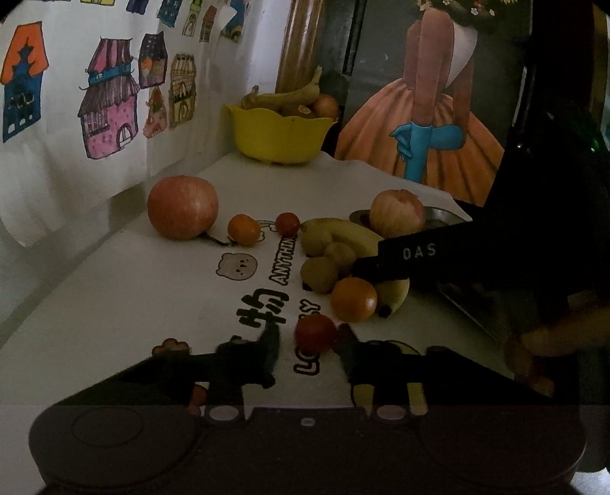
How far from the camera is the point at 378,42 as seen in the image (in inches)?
25.03

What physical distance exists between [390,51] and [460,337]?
0.830 metres

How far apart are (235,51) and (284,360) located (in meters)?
0.540

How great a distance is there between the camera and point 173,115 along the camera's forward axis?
0.943ft

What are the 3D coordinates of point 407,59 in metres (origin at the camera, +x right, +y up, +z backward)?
(0.301, 0.608, -0.660)

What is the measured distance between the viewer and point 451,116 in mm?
745

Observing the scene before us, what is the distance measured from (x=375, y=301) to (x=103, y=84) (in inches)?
11.16

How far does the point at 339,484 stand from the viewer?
38 mm

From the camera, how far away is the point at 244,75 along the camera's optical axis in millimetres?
513

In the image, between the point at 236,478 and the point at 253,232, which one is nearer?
the point at 236,478

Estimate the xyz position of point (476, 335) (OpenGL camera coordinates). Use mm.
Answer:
(141, -61, -201)

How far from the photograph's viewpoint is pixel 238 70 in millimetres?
466

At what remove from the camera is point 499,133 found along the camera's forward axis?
0.752 m

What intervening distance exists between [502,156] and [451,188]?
0.816 feet

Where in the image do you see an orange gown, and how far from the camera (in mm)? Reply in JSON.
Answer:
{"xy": [478, 166], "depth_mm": 828}

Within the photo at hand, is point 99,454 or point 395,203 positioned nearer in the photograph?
point 99,454

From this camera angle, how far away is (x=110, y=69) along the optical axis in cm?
15.7

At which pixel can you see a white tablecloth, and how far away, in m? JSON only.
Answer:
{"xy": [114, 305], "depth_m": 0.161}

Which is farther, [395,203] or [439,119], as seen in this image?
[439,119]
